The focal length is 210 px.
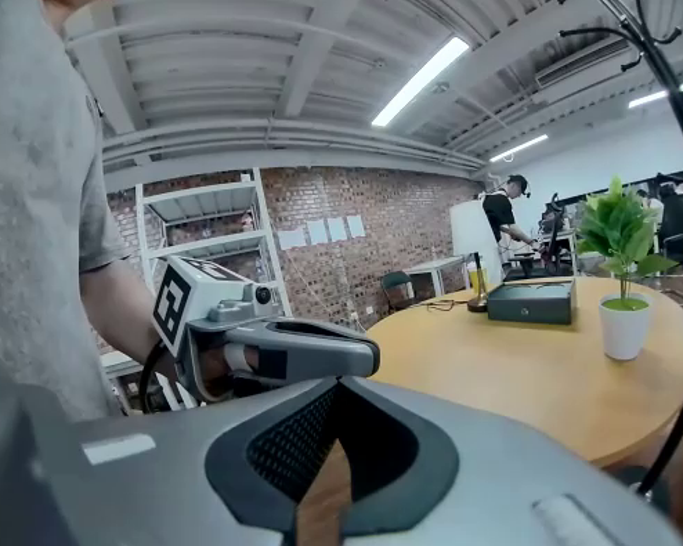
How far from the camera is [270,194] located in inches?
91.77

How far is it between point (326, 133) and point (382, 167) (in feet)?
3.907

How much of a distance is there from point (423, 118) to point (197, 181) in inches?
116.68

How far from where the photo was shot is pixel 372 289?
2846 mm

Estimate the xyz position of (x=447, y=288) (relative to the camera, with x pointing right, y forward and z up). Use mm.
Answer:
(1891, 3514, -267)

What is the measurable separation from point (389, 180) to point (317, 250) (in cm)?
175.4

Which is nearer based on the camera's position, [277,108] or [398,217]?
[277,108]

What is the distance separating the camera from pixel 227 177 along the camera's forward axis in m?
2.148

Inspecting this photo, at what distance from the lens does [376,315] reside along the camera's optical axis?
283.3 centimetres

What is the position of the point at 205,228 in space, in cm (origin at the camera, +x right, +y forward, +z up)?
(-142.4, 194.6, 46.9)

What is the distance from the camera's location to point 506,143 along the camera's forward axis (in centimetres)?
376.4

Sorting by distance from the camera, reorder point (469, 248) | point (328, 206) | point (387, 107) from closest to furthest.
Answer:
1. point (469, 248)
2. point (387, 107)
3. point (328, 206)

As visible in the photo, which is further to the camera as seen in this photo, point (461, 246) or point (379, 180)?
point (379, 180)

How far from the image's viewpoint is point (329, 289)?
2576 mm

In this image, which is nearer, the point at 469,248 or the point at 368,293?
the point at 469,248

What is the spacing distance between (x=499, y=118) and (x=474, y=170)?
6.911ft

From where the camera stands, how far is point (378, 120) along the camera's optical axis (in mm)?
1949

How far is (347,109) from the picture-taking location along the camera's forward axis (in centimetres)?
240.5

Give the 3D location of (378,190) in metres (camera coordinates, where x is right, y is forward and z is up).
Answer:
(0.561, 3.066, 1.271)

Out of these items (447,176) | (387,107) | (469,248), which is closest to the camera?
(469,248)

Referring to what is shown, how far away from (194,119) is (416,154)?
319.9 cm

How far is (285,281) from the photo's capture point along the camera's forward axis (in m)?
2.336

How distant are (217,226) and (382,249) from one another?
213.8 cm
